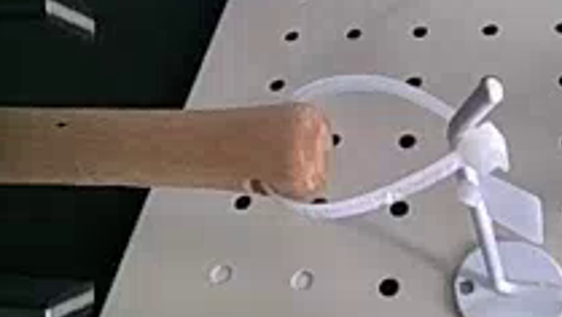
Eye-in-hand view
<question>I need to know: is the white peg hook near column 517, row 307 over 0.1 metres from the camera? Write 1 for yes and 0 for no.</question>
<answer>1</answer>
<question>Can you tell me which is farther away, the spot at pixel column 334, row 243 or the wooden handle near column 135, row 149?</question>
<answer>The spot at pixel column 334, row 243 is deeper.</answer>
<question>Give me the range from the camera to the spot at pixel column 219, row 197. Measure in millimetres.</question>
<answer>Looks like 221 millimetres.</answer>
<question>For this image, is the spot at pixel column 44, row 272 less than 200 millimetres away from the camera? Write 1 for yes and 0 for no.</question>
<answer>0</answer>
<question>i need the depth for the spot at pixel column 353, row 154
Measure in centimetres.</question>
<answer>Maybe 21.6 centimetres.</answer>
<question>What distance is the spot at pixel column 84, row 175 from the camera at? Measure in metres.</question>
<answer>Maybe 0.130 metres.</answer>
